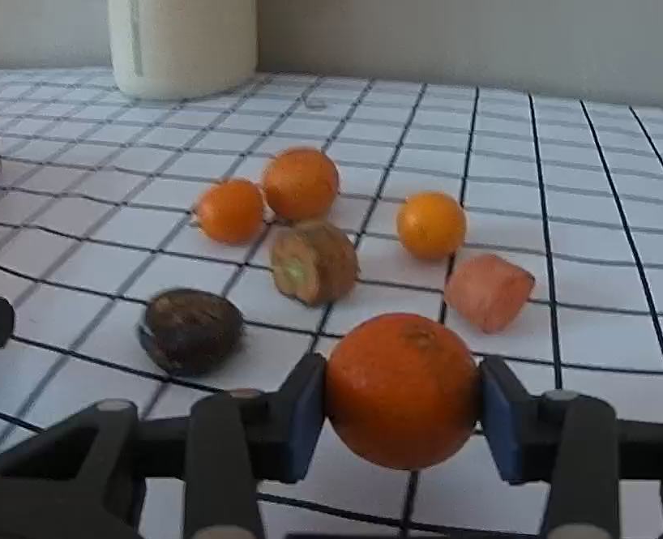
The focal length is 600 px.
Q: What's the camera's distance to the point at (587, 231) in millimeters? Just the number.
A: 307
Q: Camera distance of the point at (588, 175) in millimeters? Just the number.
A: 368
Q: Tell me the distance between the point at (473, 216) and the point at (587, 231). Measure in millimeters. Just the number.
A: 63
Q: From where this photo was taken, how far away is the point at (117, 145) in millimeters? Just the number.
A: 415
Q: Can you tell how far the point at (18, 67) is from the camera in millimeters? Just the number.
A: 655
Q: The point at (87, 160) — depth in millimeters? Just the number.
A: 397
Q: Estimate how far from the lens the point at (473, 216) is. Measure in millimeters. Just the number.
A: 323
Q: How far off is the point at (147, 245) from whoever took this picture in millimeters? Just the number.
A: 301
